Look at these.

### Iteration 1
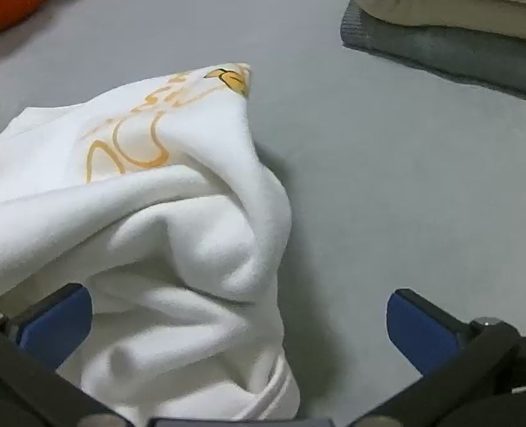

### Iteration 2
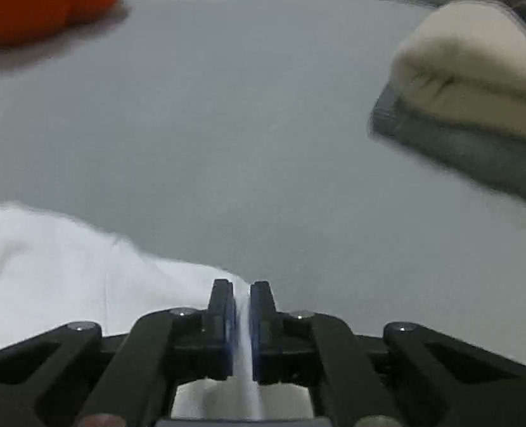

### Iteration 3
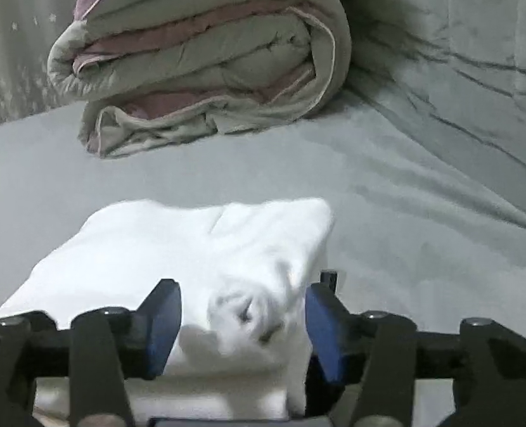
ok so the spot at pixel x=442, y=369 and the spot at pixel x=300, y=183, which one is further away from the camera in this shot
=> The spot at pixel x=300, y=183 is further away.
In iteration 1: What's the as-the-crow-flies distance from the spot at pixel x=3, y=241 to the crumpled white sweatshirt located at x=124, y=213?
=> Somewhere around 4.2 cm.
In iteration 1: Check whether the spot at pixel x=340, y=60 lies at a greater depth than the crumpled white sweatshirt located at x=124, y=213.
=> Yep.
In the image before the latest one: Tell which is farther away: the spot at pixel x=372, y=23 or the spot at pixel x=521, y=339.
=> It's the spot at pixel x=372, y=23.
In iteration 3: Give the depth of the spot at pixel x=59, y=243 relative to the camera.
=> Roughly 52.7 cm from the viewpoint.
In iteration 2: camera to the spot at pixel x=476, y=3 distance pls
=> 34.6 cm or so.
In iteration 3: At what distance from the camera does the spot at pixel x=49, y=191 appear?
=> Estimated at 67.4 cm.
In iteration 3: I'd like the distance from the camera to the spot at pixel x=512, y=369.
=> 7.8 cm or so.
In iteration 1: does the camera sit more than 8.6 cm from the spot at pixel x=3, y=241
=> Yep.
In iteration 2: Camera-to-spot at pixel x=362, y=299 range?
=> Around 20.7 cm.
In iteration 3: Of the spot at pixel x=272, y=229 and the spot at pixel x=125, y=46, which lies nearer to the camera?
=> It looks like the spot at pixel x=272, y=229 is nearer.
